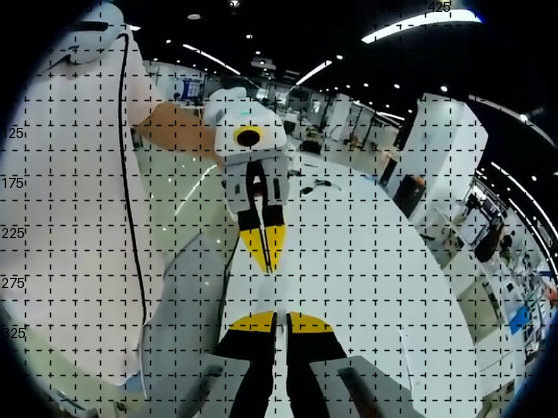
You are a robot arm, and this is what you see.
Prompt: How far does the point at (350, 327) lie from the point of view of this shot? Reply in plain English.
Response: About 46.6 centimetres.

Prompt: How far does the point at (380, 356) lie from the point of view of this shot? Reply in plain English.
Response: 39.1 centimetres.

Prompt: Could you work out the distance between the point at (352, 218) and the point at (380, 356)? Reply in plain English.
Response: Roughly 73.3 centimetres.

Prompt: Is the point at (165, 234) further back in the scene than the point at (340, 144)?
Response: No

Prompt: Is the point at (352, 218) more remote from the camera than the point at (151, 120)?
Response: Yes

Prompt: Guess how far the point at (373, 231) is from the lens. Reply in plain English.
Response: The depth is 92.2 centimetres.

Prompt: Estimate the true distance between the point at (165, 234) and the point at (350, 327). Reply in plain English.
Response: I get 187.2 centimetres.

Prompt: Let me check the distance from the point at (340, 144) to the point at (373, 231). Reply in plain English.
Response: Approximately 624.6 centimetres.

